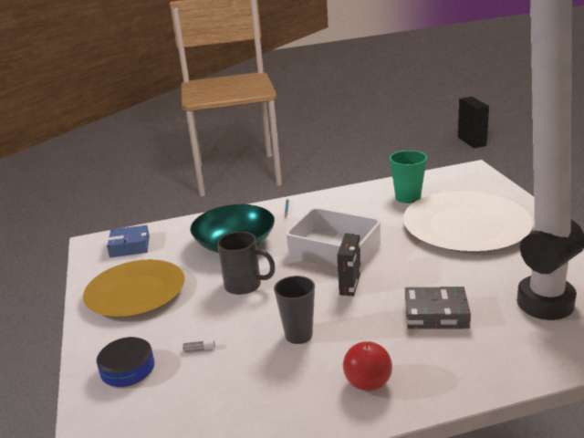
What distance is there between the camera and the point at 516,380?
0.943m

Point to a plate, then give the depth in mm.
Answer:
(133, 287), 1230 mm

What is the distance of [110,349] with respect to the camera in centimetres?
102.2

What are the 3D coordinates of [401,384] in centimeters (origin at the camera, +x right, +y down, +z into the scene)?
(15.9, 24.1, 95.4)

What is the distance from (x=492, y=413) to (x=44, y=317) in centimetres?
189.6

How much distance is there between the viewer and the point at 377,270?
122.5cm

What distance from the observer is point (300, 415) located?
0.915 metres

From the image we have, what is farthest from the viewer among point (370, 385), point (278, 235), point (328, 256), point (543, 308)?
point (278, 235)

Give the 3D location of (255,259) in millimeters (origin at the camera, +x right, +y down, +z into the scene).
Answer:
(-65, 73, 1179)

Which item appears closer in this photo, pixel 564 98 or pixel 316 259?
pixel 564 98

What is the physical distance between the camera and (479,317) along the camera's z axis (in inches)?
42.44

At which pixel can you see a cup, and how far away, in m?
(297, 307), 1.010 m

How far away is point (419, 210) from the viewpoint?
1.395m

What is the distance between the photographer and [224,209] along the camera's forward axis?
1.404m

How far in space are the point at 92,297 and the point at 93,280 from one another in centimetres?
5.5

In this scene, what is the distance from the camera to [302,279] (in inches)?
41.46

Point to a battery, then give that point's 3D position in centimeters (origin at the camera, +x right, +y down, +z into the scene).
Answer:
(198, 346), at (-15.0, 20.4, 105.0)

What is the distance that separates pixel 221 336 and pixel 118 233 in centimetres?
41.5

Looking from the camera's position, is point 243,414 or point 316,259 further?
point 316,259

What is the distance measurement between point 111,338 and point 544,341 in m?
0.700
